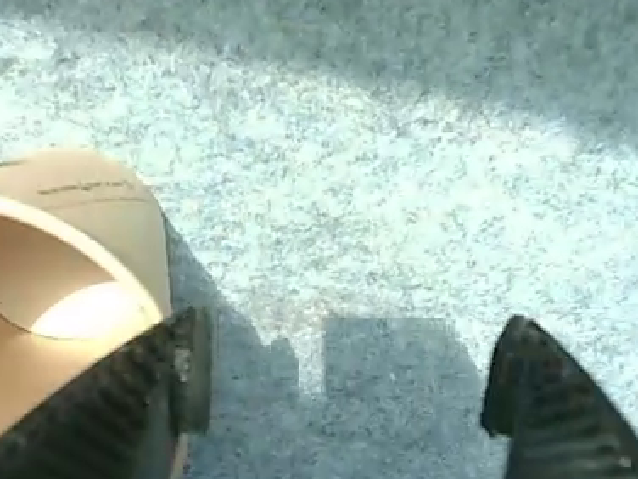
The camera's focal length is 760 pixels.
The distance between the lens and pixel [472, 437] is 0.232 m.
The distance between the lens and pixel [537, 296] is 0.222 m.
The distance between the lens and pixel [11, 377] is 0.192 m.
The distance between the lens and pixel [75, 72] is 0.187 m.
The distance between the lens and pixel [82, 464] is 0.092 m.
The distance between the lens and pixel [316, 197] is 0.204 m.
